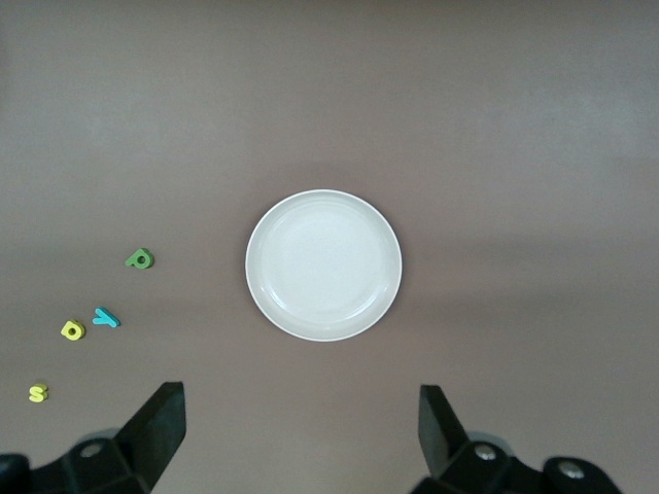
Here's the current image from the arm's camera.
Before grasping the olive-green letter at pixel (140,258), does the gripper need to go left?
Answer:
Yes.
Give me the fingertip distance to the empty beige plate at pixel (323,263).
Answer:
The gap from the gripper tips to the empty beige plate at pixel (323,263) is around 14.3in.
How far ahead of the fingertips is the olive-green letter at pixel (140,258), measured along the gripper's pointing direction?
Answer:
Only counting the approach direction, the olive-green letter at pixel (140,258) is forward of the fingertip plane by 14.7in.
